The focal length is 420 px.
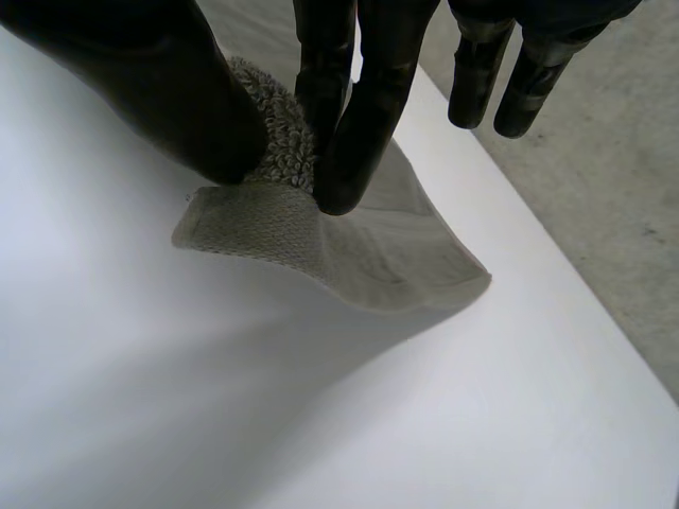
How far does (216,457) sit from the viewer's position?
0.683 feet

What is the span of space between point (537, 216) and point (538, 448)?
1.359 ft

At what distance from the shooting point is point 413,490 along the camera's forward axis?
10.20 inches

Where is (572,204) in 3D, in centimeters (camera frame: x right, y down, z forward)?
(35.4, -7.0, 62.2)

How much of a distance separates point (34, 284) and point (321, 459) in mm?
177

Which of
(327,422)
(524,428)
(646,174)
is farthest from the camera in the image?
(646,174)

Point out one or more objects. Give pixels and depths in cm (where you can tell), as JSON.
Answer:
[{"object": "concrete floor", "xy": [594, 212], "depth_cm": 60.4}, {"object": "towel", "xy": [318, 239]}]

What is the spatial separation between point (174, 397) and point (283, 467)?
0.069m

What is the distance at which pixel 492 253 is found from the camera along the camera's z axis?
496mm

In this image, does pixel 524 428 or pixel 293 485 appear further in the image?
pixel 524 428

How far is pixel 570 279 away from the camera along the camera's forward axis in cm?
59.3

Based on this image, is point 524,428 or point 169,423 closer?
point 169,423

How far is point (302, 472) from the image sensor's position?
0.740 ft

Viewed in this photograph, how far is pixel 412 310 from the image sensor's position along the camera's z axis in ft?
1.125

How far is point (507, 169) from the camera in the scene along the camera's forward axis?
681 millimetres

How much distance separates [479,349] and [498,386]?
0.111 feet

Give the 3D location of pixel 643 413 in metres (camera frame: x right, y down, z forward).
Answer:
(0.367, 0.194, 0.494)

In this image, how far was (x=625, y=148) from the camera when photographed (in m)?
0.566
